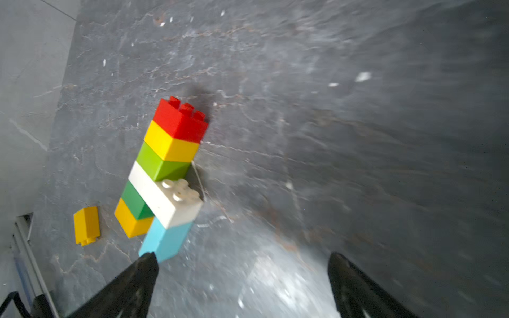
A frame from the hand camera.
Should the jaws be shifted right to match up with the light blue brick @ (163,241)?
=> no
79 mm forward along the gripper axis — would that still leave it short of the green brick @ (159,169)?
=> no
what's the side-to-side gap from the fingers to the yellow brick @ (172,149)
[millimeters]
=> Roughly 59 mm left.
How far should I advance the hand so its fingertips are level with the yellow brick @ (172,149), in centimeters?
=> Still 6.7 cm.
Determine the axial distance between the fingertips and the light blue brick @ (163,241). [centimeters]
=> 3.6 cm or so.
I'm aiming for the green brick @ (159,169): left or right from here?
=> Left, as far as I can tell.
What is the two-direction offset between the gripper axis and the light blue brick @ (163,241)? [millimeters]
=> Go 65 mm left and 29 mm down.
